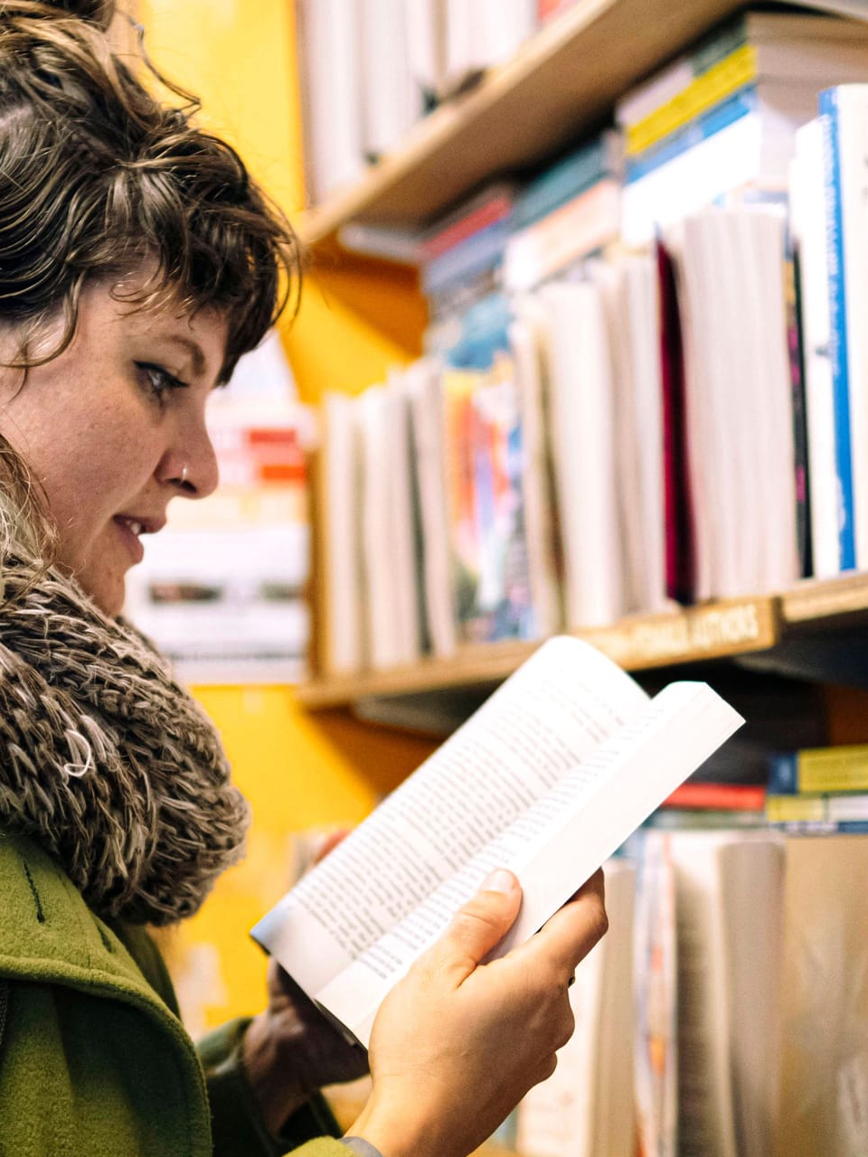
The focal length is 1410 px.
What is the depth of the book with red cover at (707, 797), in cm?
132.1
